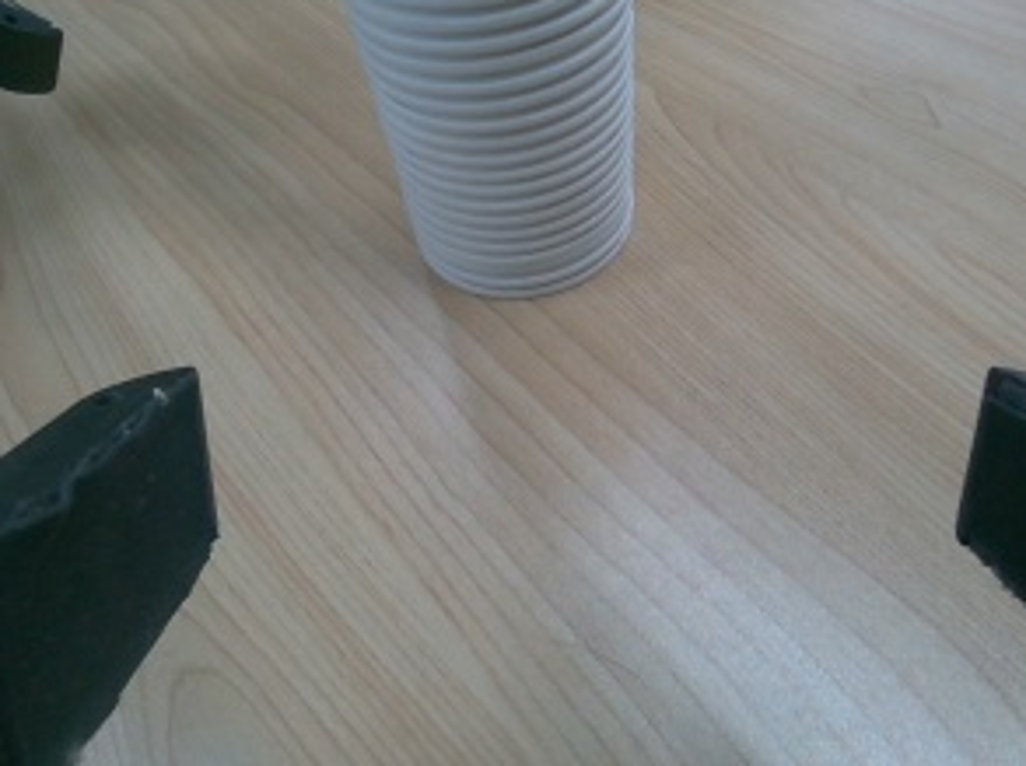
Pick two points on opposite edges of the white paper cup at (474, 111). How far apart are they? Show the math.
True span ≈ 6.7 cm
Opposite edges: (379, 111), (632, 111)
Apparent span = 632 - 379 = 253 px
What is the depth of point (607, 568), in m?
0.18
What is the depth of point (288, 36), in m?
0.35
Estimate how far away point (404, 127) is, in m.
0.20
